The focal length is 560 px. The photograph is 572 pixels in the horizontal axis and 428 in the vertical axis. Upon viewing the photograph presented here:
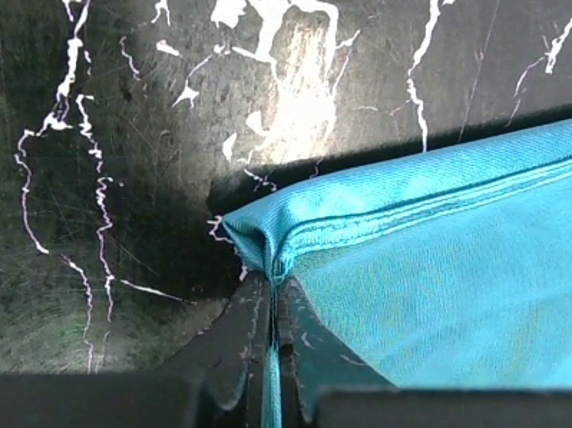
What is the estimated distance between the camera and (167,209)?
5.16 inches

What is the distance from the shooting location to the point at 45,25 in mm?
104

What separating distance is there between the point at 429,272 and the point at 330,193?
0.186 feet

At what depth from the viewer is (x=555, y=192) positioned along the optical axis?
0.635 ft

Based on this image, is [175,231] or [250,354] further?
[175,231]

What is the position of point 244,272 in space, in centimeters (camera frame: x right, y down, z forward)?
(-1.1, 1.6, 14.8)

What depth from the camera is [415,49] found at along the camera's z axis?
14.2cm

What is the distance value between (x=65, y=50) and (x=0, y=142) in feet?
0.07

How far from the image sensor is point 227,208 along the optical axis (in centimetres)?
13.8

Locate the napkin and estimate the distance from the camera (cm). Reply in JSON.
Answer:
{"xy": [512, 282], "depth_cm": 20.6}

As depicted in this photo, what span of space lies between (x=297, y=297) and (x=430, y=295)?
0.252 ft

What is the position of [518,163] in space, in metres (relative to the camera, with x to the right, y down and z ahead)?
(0.073, -0.016, 0.175)

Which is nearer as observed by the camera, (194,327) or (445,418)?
(445,418)

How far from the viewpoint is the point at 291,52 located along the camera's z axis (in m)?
0.13

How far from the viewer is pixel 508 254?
0.648 ft

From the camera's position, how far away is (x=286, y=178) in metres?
0.14

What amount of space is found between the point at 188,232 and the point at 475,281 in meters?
0.11
